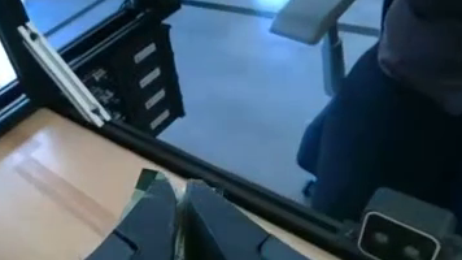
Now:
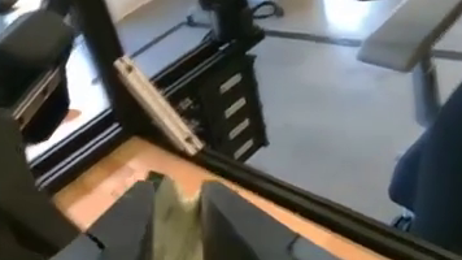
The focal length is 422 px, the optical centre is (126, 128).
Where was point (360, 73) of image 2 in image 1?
[279, 45]
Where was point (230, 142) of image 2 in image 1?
[146, 113]
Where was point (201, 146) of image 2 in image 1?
[109, 117]
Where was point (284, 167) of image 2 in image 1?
[210, 136]
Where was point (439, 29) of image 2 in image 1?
[343, 4]
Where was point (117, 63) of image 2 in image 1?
[21, 29]
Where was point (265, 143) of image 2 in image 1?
[181, 114]
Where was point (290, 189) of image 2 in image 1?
[190, 160]
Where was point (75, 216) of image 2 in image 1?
out of view
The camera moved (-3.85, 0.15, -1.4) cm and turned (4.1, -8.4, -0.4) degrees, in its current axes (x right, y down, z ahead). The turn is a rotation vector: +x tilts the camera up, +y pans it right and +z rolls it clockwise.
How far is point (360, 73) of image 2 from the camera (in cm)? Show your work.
Match in image 1: (279, 45)
Lens distortion: small
Corrected for the turn = (279, 45) rotated by (-4.1, 8.4, 0.4) degrees = (352, 73)
Parallax in x = 352 − 360 = -8 px, too small to triangulate
Estimated depth ≈ 204.0 cm
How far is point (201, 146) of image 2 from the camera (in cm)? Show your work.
Match in image 1: (109, 117)
Lens distortion: small
Corrected for the turn = (109, 117) rotated by (-4.1, 8.4, 0.4) degrees = (171, 147)
Parallax in x = 171 − 201 = -30 px
Pixels from centre = 171 − 126 = 45 px
Depth = (focal length × move right − pixels from centre × move ahead) ÷ parallax = (422 × (-3.85) − 45 × (-1.4)) ÷ (-30) = (-1624.7 − (-63)) ÷ (-30) = -1561.7 ÷ (-30) = 52.1 cm
